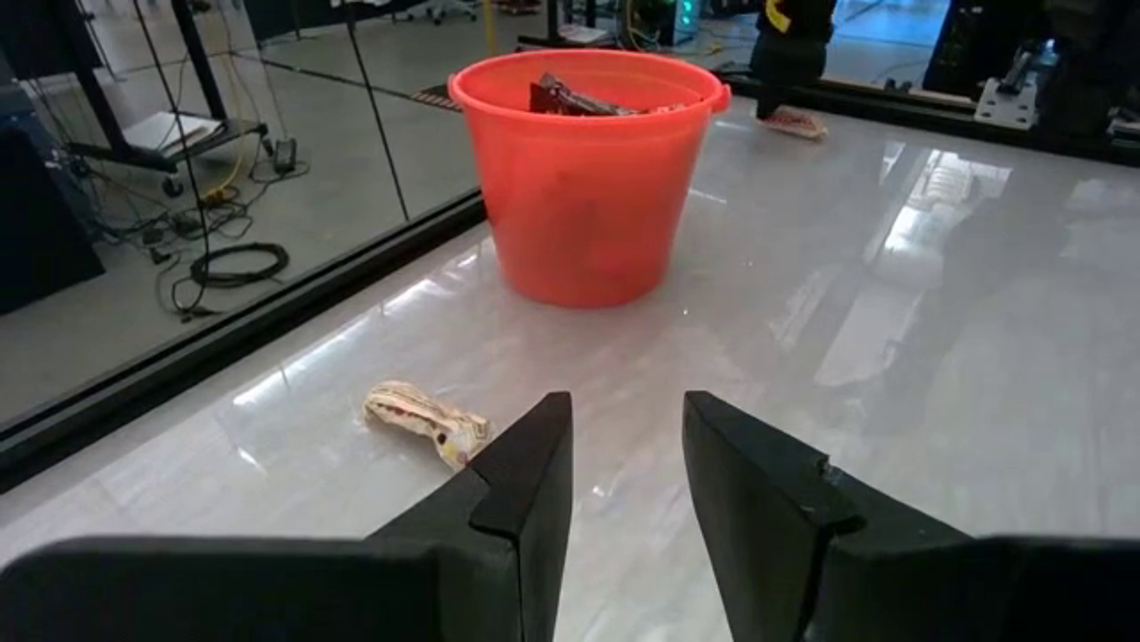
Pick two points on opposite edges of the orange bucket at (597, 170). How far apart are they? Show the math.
Physical size ≈ 17.1 cm
Opposite edges: (588, 49), (588, 307)
Apparent size = 307 - 49 = 258 px
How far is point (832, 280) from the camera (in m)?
0.399
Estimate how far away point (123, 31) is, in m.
2.829
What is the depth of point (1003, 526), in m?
0.245
